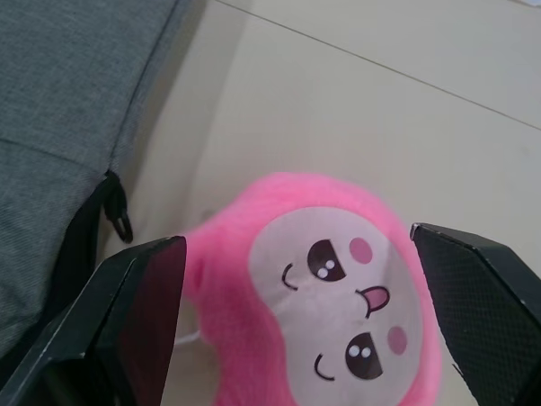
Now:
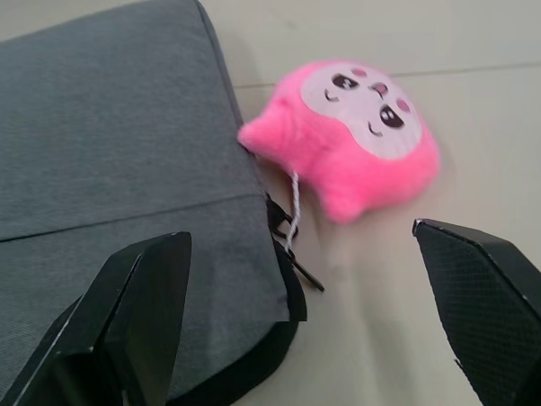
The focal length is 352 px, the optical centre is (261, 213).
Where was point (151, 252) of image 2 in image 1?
on the gripper
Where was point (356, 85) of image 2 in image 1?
moved
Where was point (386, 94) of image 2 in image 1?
moved
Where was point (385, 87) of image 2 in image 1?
moved
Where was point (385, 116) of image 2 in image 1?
moved
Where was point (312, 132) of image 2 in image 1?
moved
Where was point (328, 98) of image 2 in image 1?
moved
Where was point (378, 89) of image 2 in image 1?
moved
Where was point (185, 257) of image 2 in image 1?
on the gripper
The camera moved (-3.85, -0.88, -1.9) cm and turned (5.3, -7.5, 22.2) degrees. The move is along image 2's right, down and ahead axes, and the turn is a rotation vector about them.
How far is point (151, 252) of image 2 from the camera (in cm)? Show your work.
Match in image 1: it moves with the camera, so can't triangulate
Estimated depth ≈ 7.5 cm
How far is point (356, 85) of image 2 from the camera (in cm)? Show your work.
Match in image 1: it moved, so can't triangulate
Estimated depth ≈ 18.4 cm
